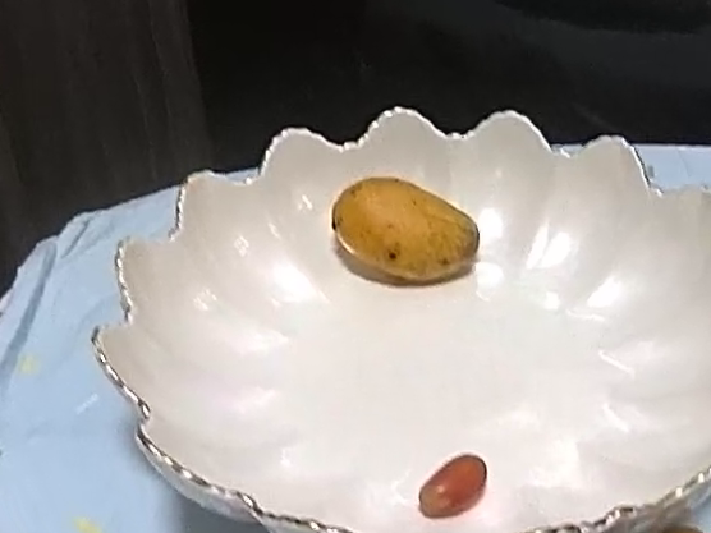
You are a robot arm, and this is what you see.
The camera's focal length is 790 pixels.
With the white scalloped bowl near (606, 359) as the goal, is the required motion of the small tan fruit near (393, 226) to the left or to the right in the image? Format: JSON
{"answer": "right"}

Compared to the white scalloped bowl near (606, 359), is the small tan fruit near (393, 226) down or up on screen? Format: JSON
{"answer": "up"}

Is the measured width of the small tan fruit near (393, 226) above 3.4 centimetres? Format: JSON
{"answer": true}

